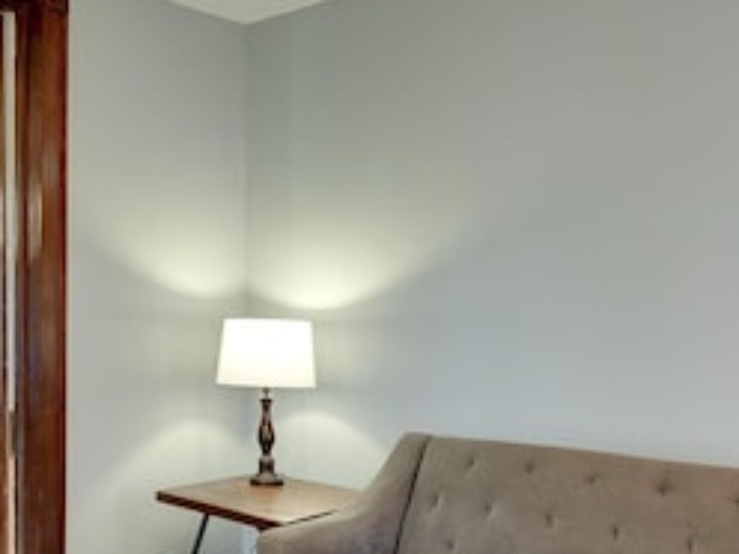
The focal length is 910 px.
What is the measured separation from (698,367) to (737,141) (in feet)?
2.19

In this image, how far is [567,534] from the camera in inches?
115

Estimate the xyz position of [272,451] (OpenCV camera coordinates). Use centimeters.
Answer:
(-41, 73, 381)

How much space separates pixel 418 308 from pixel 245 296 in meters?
0.85

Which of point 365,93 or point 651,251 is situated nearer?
point 651,251

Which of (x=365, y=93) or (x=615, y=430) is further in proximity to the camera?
(x=365, y=93)

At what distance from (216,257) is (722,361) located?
6.23ft

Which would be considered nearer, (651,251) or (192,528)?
(651,251)

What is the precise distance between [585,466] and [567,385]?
324 mm

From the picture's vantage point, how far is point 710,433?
3.01 meters

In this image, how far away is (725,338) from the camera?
301 cm

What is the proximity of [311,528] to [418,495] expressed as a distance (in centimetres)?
51

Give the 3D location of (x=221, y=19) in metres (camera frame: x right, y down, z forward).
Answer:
(-0.65, -1.11, 3.96)

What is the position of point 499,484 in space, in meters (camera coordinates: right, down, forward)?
(0.39, 0.67, 3.10)

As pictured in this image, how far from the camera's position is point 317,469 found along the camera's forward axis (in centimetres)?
380

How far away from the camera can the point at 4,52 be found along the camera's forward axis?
3253mm

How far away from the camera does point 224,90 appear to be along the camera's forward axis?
3.97 m

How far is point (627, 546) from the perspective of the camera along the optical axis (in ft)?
9.27

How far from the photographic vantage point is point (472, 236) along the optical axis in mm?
3467

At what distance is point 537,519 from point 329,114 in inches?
69.8

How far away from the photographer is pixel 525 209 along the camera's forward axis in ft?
11.0
